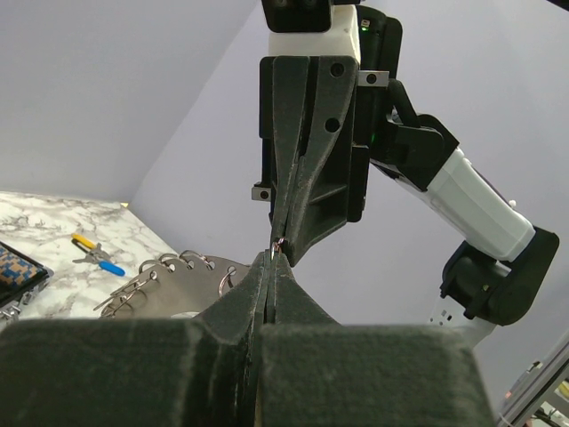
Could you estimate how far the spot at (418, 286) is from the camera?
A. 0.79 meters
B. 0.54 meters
A. 0.79 meters
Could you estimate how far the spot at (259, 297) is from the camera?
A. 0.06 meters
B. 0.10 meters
B. 0.10 meters
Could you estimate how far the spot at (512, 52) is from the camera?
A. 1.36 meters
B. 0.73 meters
B. 0.73 meters
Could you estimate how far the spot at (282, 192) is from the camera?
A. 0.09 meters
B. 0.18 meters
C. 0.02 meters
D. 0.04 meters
B. 0.18 meters
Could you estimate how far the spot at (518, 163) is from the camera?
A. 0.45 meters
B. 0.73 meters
B. 0.73 meters
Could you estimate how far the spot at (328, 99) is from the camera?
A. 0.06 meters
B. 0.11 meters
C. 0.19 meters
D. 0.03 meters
C. 0.19 meters
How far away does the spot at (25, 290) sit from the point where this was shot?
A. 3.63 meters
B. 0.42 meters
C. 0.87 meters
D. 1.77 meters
B. 0.42 meters
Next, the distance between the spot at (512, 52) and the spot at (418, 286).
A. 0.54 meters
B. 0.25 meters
A. 0.54 meters
